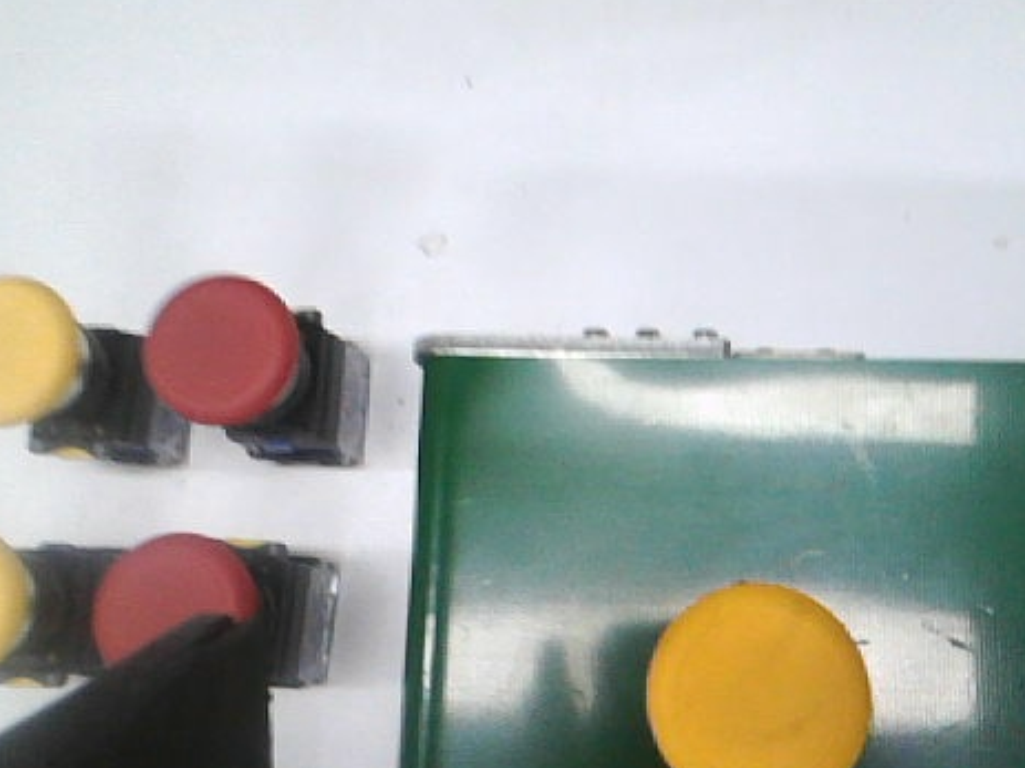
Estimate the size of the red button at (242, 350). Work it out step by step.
Actual span ~ 3.9 cm
Edge pixels: (145, 350), (299, 350)
Span in pixels = 299 - 145 = 154 px
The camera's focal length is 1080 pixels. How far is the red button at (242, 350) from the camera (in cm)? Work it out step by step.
Distance from the camera = focal length * actual span / span in pixels = 1080 * 3.9 / 154 = 27.4 cm
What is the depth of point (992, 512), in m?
0.256
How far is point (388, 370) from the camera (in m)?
0.341
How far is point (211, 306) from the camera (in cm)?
27.4
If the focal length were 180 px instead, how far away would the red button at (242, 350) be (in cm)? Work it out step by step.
Distance from the camera = focal length * actual span / span in pixels = 180 * 3.9 / 154 = 4.6 cm
